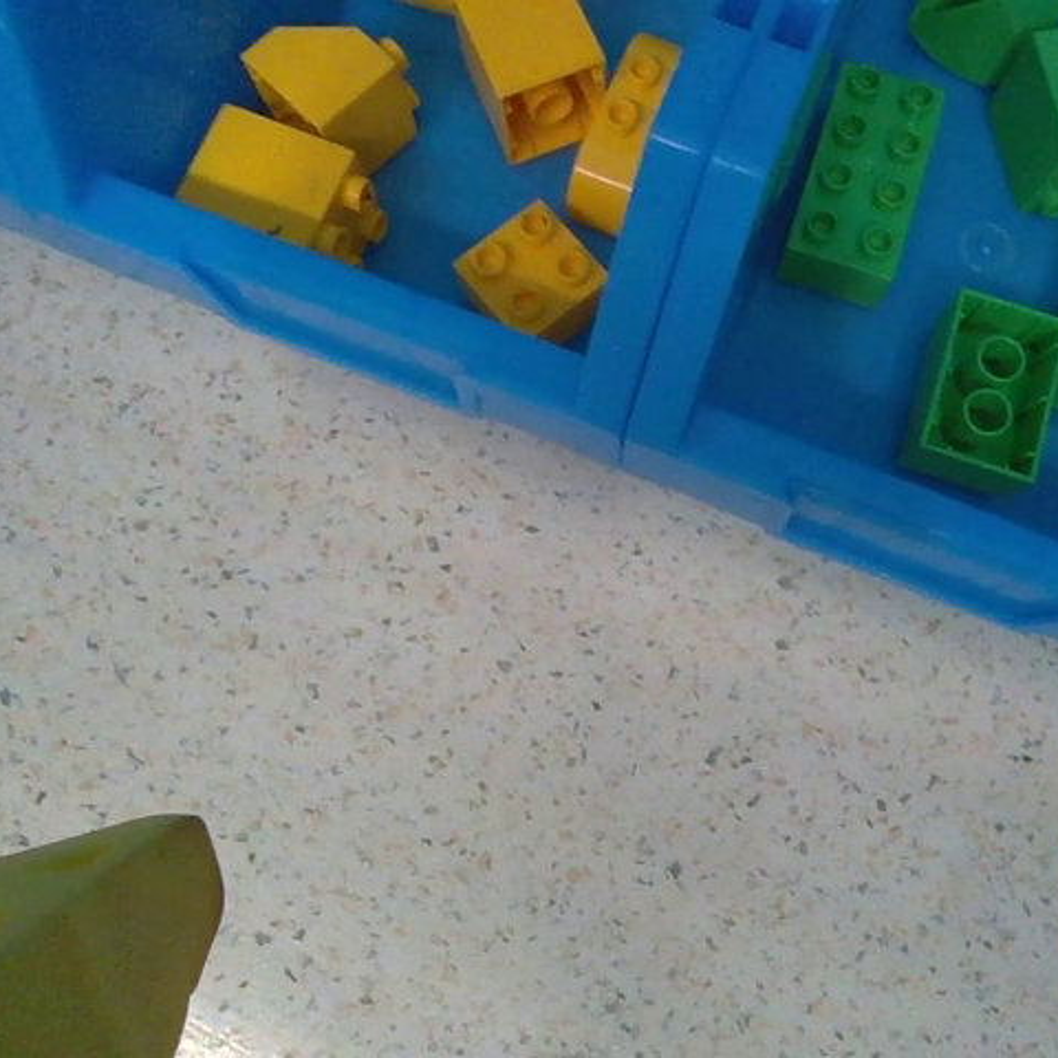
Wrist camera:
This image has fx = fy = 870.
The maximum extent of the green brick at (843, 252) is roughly 6.6 centimetres.
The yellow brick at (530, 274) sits 23.7 centimetres from the camera.
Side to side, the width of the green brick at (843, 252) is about 3.0 centimetres.
